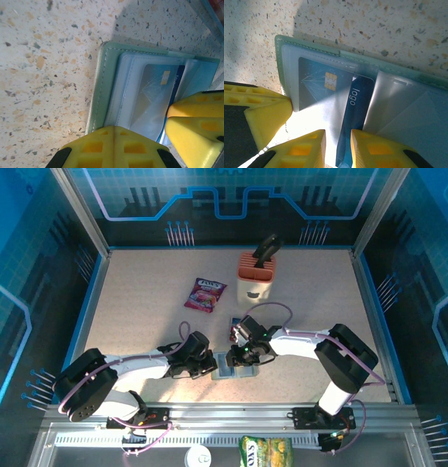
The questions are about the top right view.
hand lateral shift for the gold chip at (330, 81) (mm; count right as positive) ... -5
side offset the dark blue card at (358, 95) (mm; count right as positive) ... +11
fingertip plane to the gold chip at (330, 81) (mm) ... 12
camera depth of the dark blue card at (358, 95) (mm) ... 79
